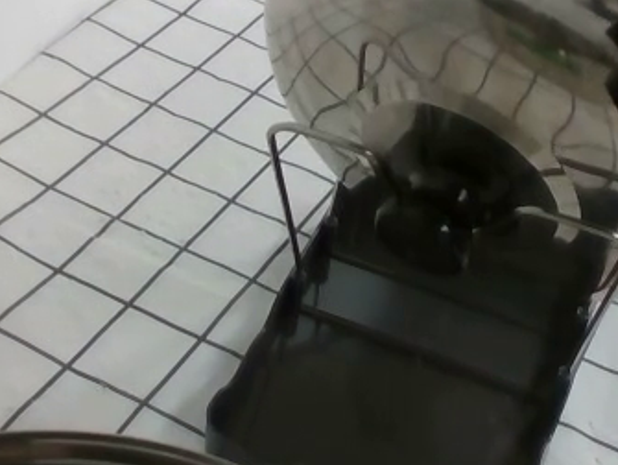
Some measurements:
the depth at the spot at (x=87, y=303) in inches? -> 23.0 inches.
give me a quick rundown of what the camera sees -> A black, box-like object with bent metal wires sits on a white surface with dark checked lines. Behind it is a shiny, rounded metal object reflecting its surroundings. A dark curved edge also shows at the bottom left.
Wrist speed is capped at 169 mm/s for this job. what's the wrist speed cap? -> 169 mm/s
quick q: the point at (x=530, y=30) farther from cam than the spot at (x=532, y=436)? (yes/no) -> No.
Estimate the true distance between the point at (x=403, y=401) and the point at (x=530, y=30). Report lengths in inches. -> 9.0 inches.
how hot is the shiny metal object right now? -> Can't tell its temperature from a photo.
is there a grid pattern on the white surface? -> Yes, dark grid lines.
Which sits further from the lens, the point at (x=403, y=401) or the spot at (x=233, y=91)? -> The spot at (x=233, y=91).
